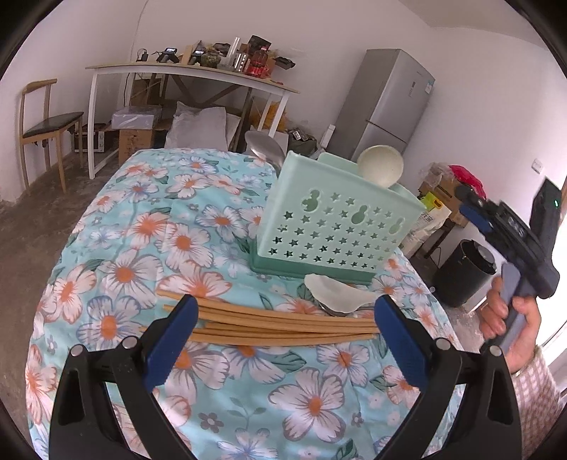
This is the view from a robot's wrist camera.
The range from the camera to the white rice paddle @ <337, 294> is 25.7cm.
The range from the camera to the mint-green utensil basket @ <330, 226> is 22.2cm.
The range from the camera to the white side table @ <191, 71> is 74.0cm.
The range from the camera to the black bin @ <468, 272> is 101.4cm.
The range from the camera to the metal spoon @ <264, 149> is 22.0cm.
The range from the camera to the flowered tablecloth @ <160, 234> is 20.8cm.
